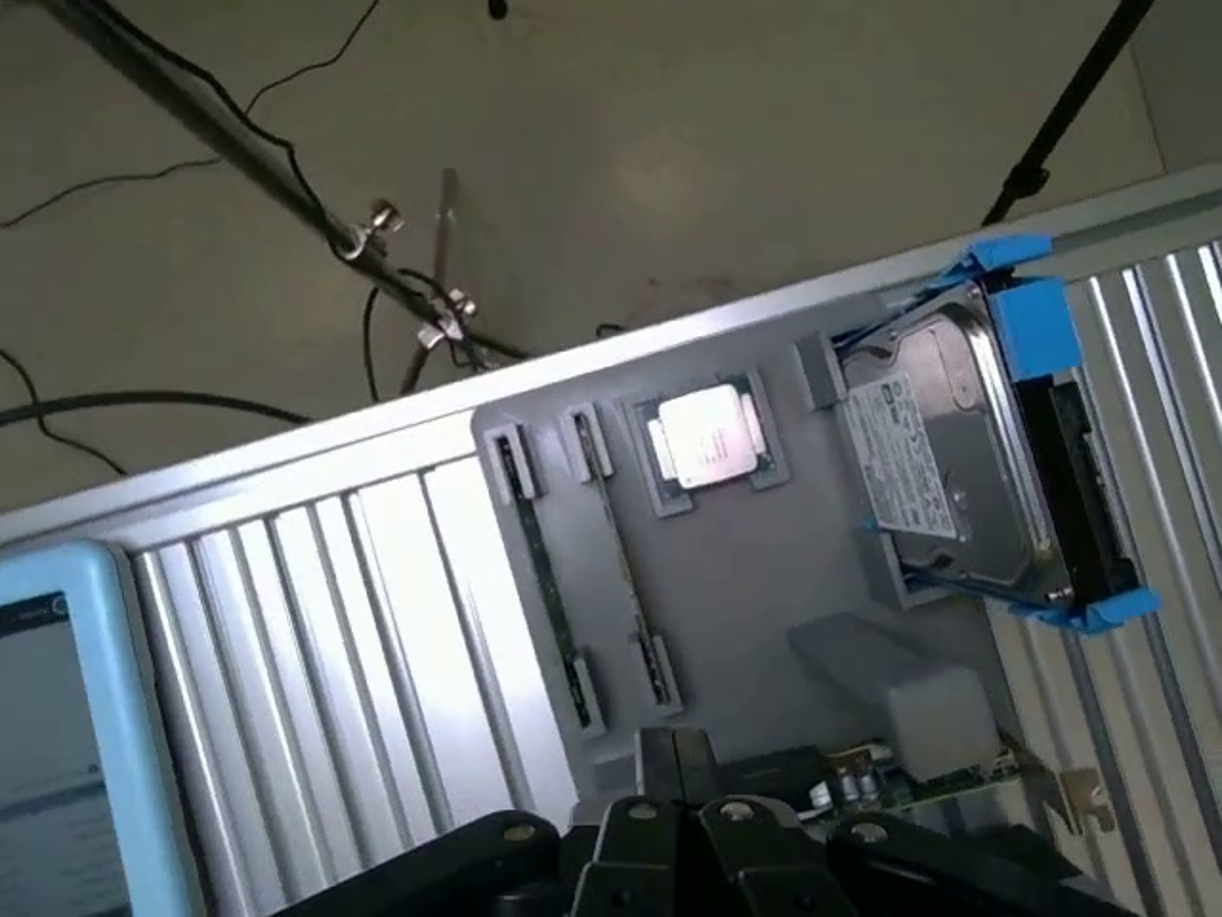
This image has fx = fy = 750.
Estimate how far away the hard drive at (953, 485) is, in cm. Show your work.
Actual size: about 9.7 cm
Edge pixels: (903, 316), (985, 591)
Size in pixels = sqrt((985 - 903)^2 + (591 - 316)^2) = 287 px
Depth = focal length * actual size / size in pixels = 750 * 9.7 / 287 = 25.3 cm
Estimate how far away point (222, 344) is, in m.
1.221
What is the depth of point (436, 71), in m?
1.251
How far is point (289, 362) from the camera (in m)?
1.219
